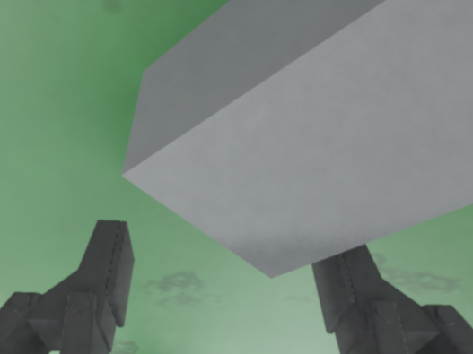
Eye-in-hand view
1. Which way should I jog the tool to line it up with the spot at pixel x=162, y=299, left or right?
left
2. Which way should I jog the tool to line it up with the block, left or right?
right
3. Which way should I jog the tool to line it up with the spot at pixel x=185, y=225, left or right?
left
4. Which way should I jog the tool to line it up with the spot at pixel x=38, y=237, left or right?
left
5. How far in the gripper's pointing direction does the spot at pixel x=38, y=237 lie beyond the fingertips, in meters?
about 0.020 meters
